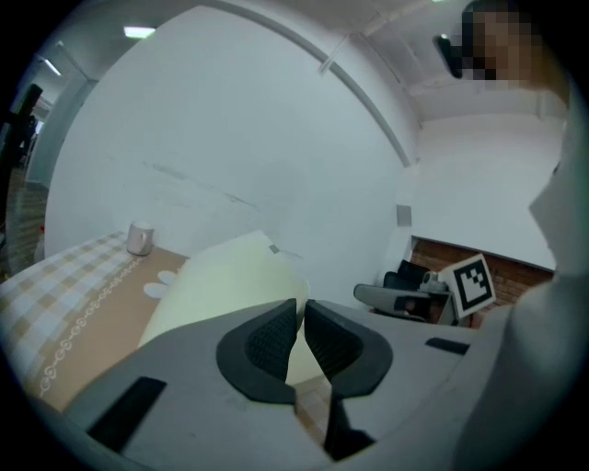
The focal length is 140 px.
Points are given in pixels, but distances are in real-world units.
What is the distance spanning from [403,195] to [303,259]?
121.0cm

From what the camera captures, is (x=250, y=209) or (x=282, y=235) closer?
(x=250, y=209)

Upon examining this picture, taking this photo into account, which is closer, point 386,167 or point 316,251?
point 316,251

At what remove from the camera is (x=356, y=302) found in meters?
1.12

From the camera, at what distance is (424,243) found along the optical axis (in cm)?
112.7

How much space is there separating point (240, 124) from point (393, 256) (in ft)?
5.01

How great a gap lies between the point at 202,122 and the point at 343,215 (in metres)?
0.86

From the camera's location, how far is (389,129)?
0.90 meters

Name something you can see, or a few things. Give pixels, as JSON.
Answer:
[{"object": "small white cup", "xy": [140, 238]}]

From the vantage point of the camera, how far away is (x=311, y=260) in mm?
775

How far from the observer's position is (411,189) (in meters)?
1.12

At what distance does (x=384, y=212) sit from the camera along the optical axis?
107.7cm

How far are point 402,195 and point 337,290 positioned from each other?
3.637 feet

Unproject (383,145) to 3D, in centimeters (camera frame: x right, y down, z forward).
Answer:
(71.9, -74.3, 94.4)

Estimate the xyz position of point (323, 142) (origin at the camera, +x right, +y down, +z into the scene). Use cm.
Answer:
(14.0, -50.2, 67.1)

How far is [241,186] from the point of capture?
531 mm

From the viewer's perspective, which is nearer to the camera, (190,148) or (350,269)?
(190,148)

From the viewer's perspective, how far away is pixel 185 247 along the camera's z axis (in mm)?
463
